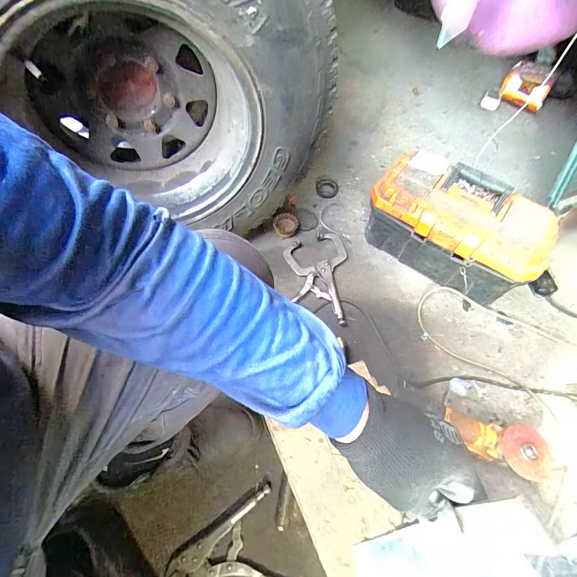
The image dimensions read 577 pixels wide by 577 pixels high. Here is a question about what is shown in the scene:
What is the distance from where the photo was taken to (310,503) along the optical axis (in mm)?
378

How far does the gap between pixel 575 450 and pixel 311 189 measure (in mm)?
932

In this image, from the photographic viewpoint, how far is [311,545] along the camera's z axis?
58.8 centimetres

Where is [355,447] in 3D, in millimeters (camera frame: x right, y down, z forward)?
(57, 135, 282)

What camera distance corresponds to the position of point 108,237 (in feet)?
0.717

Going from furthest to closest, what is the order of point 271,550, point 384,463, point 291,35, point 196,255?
point 271,550 → point 291,35 → point 384,463 → point 196,255

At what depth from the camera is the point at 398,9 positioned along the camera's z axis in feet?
5.168

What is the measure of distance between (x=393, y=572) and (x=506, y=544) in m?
0.127

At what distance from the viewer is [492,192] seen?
0.749 m

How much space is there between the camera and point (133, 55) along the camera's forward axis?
1.960 feet

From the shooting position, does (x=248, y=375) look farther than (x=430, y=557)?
No

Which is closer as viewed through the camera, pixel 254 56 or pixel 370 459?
pixel 370 459

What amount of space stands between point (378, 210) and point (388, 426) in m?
0.604

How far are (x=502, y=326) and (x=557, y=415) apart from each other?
210 millimetres

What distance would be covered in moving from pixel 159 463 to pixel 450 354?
64.2 centimetres

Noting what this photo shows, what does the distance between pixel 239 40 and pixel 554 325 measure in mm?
921

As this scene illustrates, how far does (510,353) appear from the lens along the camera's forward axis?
0.775m

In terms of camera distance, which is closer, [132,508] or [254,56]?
[254,56]

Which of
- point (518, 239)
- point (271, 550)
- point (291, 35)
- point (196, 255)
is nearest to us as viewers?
point (196, 255)

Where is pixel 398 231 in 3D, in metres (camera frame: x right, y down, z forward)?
(0.261, -0.137, 0.792)

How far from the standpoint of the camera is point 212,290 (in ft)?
0.806

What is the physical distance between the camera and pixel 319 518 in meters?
0.370

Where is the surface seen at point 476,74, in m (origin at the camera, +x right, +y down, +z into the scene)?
(0.760, -0.864, 1.341)
